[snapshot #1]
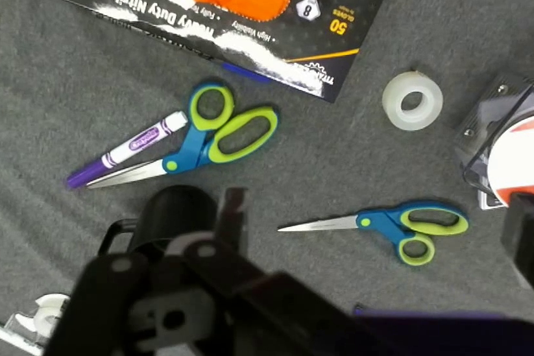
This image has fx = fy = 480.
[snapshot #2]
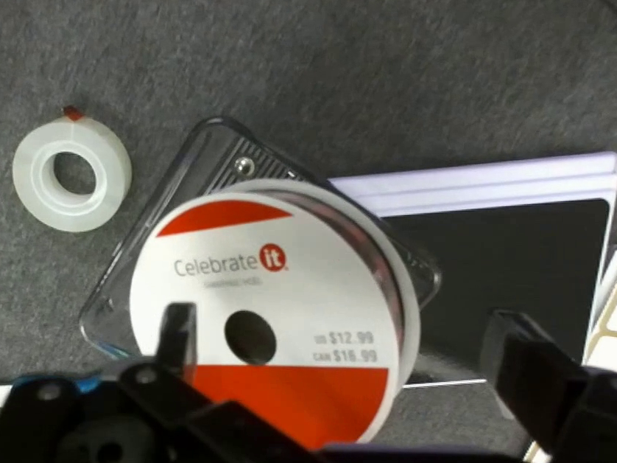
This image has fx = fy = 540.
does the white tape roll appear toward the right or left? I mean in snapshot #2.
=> left
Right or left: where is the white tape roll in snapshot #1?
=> right
